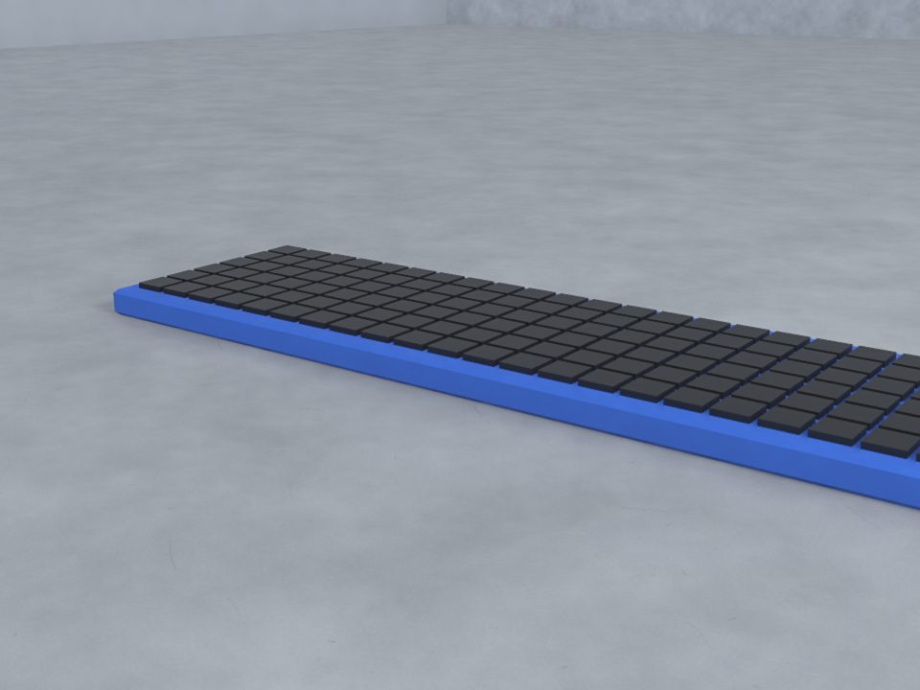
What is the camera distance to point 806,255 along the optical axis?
0.77 metres

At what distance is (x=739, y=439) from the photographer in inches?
17.39

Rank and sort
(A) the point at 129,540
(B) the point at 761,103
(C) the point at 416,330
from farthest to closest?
(B) the point at 761,103
(C) the point at 416,330
(A) the point at 129,540

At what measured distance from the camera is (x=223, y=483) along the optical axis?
0.43 metres

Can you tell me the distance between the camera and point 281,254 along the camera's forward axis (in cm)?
70.0

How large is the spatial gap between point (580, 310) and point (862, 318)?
0.16 meters

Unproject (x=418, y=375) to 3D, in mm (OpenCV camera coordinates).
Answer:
(-18, 13, 526)

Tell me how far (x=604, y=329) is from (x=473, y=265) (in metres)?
0.20

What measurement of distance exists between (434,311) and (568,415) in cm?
12.2

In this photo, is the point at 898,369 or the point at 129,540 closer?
the point at 129,540

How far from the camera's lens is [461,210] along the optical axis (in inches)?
36.08

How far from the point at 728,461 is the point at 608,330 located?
0.401ft

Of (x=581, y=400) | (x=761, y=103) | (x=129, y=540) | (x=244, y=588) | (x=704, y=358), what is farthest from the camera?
(x=761, y=103)

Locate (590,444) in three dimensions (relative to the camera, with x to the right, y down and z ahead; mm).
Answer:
(50, 38, 467)

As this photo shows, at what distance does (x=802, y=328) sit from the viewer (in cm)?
61.7

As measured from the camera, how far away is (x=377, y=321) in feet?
1.87

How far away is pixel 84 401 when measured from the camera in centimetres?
51.4

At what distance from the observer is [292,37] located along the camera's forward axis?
315.1 cm

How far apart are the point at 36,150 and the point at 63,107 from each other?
401 mm

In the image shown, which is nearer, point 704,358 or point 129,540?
point 129,540

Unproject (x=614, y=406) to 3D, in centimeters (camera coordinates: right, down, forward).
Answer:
(6.0, 2.4, 47.1)
